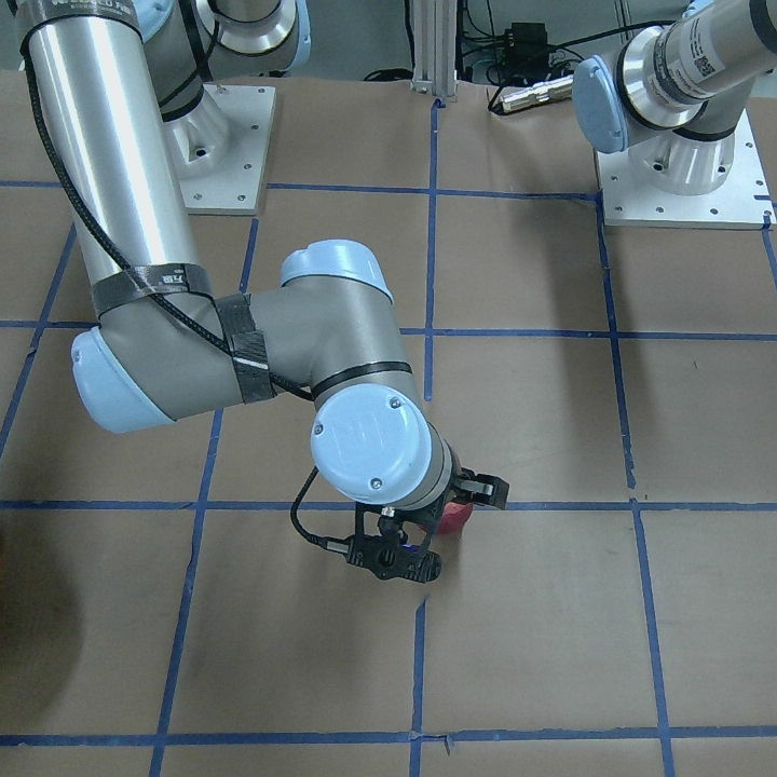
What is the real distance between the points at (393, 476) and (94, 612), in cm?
48.2
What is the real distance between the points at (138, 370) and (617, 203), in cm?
76.1
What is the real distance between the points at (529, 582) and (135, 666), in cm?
40.9
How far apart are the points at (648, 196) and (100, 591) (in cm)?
86.1
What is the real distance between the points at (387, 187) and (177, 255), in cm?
60.7
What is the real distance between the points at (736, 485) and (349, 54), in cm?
193.2
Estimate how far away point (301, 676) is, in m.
0.76
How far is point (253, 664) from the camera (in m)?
0.76
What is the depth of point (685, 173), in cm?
107.4
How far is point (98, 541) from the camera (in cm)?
81.8
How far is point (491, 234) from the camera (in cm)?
105.6
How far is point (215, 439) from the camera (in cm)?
88.7
